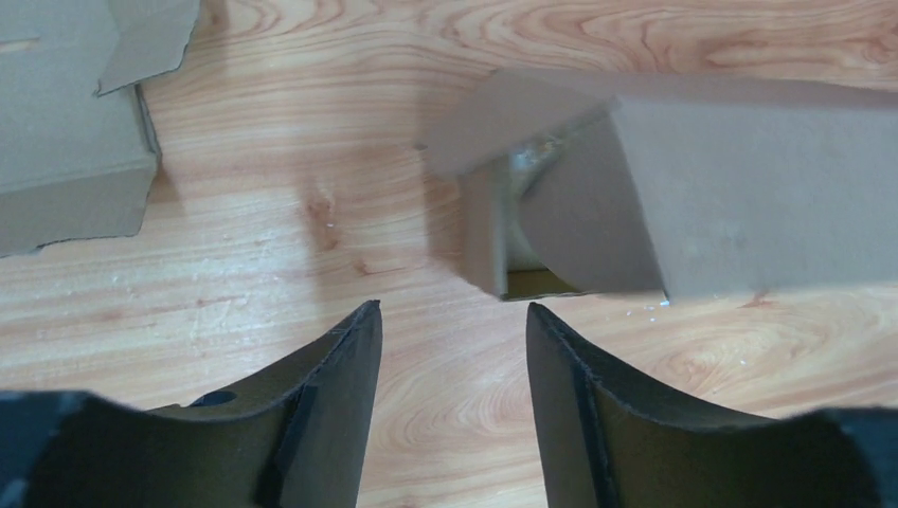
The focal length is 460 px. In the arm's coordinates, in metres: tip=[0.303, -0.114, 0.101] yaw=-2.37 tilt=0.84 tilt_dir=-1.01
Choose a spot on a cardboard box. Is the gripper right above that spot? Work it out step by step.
Cardboard box: at (83, 47)
Spot straight below the gripper: (411, 277)
Offset right in the image ≈ -0.141 m
Offset up in the image ≈ 0.101 m
Image right, in the arm's axes = (cos(yaw), sin(yaw)) = (cos(-2.37), sin(-2.37)) = (-0.717, -0.697)
Image up, in the arm's axes = (-sin(yaw), cos(yaw)) = (0.697, -0.717)
Move = offset right * image right + offset up * image up = -0.141 * (-0.717, -0.697) + 0.101 * (0.697, -0.717) = (0.171, 0.026) m
Target = tip + move = (0.303, -0.114) + (0.171, 0.026) = (0.474, -0.088) m
Length of the move = sqrt(0.171^2 + 0.026^2) = 0.173 m
Lined up (within 0.02 m)? 0.173 >= 0.02, so no
